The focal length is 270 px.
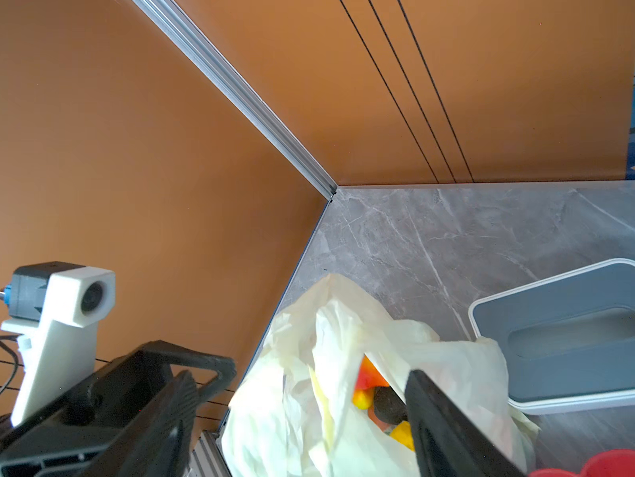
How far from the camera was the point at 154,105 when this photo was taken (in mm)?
531

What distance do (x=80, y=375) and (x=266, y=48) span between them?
21.48 inches

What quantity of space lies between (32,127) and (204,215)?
0.318m

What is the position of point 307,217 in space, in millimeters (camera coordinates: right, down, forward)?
(-35, -62, 836)

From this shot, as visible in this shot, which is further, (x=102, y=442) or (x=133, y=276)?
(x=133, y=276)

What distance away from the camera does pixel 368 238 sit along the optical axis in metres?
0.649

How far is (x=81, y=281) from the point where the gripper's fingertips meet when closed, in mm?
155

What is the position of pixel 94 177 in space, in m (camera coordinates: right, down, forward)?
(-0.425, -0.108, 0.483)

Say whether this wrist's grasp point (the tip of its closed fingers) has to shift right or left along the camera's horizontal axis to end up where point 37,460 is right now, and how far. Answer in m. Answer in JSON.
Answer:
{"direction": "left", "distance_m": 0.138}

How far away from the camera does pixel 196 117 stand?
588 mm

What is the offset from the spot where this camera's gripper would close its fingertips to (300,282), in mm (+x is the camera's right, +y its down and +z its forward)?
(-43, 62, 634)

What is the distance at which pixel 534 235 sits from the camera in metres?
0.440

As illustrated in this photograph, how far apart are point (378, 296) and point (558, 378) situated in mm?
289

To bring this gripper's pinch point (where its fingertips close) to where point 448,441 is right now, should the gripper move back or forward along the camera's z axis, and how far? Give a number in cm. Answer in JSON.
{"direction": "back", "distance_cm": 2.3}

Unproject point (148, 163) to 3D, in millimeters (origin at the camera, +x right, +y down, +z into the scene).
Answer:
(-355, -147, 538)

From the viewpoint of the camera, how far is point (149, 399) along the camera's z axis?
0.207 metres

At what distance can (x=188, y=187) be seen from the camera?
0.596 m

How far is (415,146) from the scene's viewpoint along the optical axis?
1.827 feet

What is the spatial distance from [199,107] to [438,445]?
2.236 ft

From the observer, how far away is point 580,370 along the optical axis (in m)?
0.302

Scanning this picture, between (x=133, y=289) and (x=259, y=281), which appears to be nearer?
(x=133, y=289)

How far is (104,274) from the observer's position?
175 mm

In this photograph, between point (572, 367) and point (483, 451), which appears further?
point (572, 367)

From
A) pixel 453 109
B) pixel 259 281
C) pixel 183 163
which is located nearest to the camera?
pixel 453 109

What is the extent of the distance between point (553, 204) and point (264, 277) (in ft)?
2.073

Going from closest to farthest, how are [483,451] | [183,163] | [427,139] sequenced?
[483,451], [427,139], [183,163]

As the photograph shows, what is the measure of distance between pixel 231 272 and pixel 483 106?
24.23 inches
